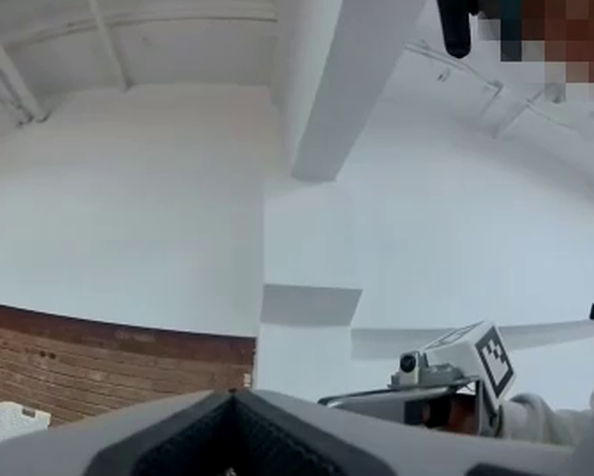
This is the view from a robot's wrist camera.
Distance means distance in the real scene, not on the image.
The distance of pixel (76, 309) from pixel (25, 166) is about 1.136 m.
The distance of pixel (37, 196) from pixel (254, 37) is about 1.690 m.
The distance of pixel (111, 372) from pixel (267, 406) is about 1.398 m.
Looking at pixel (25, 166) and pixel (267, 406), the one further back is pixel (25, 166).
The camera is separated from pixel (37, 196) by 1.107 m.
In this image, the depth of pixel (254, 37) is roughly 1.508 m.
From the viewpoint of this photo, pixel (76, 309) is 0.951 m away.
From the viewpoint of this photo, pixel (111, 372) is 0.995 m away.
